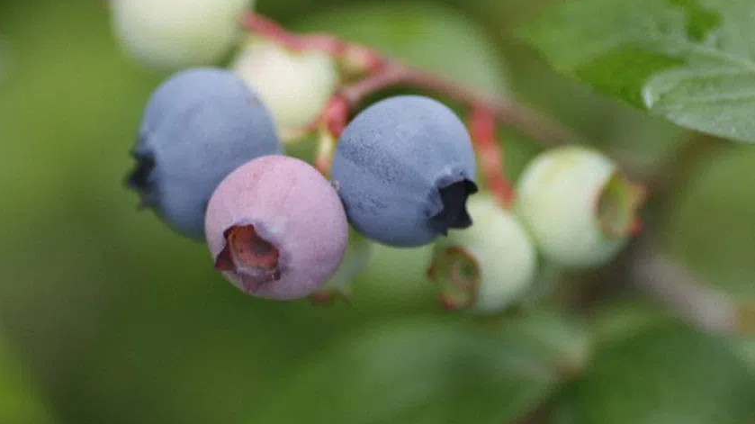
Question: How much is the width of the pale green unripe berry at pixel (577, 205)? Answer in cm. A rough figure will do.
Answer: 1 cm

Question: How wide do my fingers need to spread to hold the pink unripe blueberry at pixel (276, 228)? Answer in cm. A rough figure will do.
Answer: 1 cm

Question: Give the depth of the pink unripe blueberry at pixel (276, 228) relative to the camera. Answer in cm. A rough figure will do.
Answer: 13 cm

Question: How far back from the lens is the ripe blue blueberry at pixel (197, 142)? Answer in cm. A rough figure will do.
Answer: 14 cm

